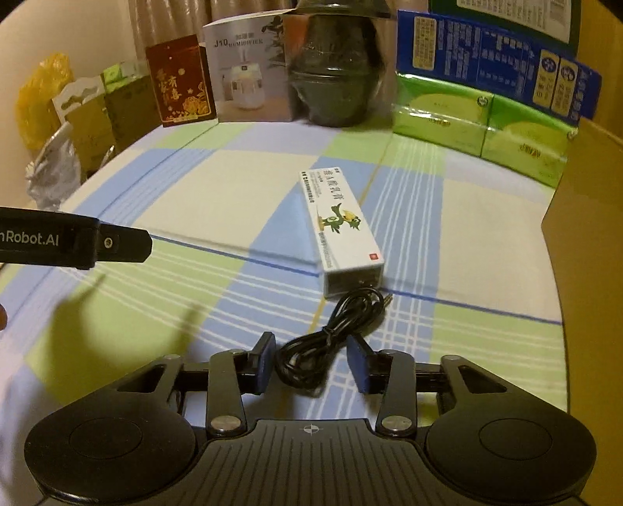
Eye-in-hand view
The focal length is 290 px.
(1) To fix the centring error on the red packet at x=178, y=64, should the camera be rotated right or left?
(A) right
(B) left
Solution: B
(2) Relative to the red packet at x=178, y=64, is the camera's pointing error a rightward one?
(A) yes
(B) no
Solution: A
